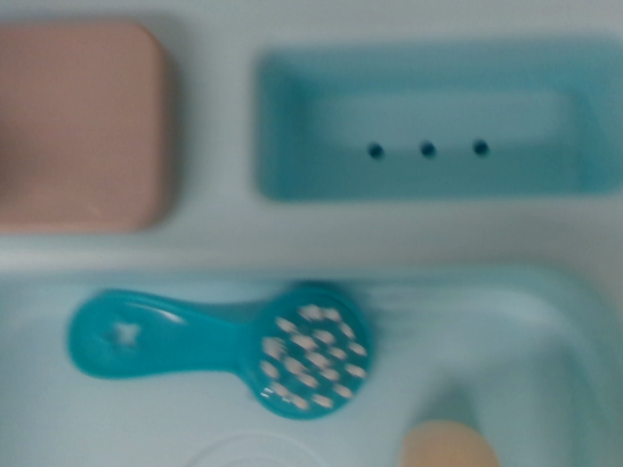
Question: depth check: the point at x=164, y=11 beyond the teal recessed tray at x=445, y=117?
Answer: no

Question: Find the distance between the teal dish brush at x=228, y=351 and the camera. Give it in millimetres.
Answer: The camera is 223 millimetres from the teal dish brush at x=228, y=351.

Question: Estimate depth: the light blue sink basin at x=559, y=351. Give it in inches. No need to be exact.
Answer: 8 inches from the camera.

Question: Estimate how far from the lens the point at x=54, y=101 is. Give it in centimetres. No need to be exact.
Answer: The point at x=54, y=101 sits about 16 centimetres away.

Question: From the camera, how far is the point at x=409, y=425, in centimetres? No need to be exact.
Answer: Its depth is about 23 centimetres.

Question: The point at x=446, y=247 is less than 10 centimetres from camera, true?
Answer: no

